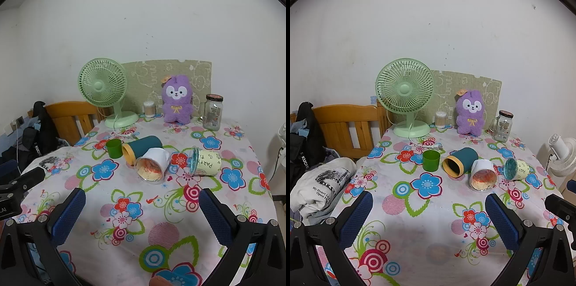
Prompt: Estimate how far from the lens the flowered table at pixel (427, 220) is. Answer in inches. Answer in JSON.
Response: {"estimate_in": 10.1}

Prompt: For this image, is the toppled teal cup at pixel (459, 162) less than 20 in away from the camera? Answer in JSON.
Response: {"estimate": true}

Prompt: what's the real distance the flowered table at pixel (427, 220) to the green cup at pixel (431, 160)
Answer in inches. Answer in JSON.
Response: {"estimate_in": 6.6}

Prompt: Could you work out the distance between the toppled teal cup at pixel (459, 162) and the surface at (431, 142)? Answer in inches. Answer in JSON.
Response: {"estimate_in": 8.5}

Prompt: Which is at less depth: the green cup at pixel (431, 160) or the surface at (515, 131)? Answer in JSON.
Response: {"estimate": "green cup at pixel (431, 160)"}

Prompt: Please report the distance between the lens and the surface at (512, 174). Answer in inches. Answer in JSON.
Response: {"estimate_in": 14.0}

